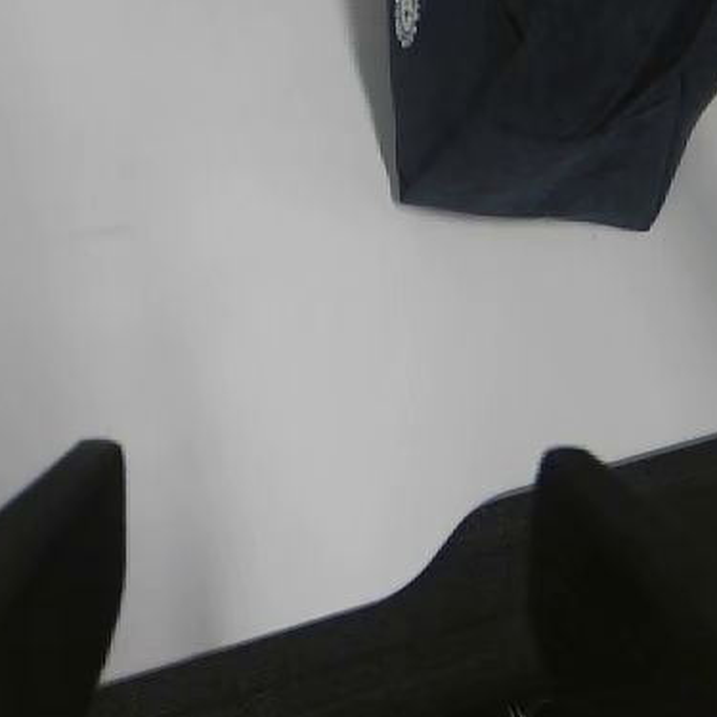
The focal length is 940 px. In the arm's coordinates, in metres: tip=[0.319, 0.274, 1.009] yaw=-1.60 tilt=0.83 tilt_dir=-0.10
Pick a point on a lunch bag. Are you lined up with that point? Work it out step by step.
Lunch bag: at (620, 25)
Where the gripper would land, going straight down: (270, 640)
Gap right in the image ≈ 0.109 m
Gap up in the image ≈ 0.184 m
Image right, in the arm's axes = (cos(yaw), sin(yaw)) = (cos(-1.60), sin(-1.60)) = (-0.029, -1.000)
Image up, in the arm's axes = (-sin(yaw), cos(yaw)) = (1.000, -0.029)
Move = gap right × image right + gap up × image up = 0.109 × (-0.029, -1.000) + 0.184 × (1.000, -0.029) = (0.181, -0.114) m
Target = tip + move = (0.319, 0.274) + (0.181, -0.114) = (0.500, 0.160) m
Distance to move = √(0.181² + (-0.114)²) = 0.214 m
Lined up (within 0.02 m)? 0.214 ≥ 0.02, so no
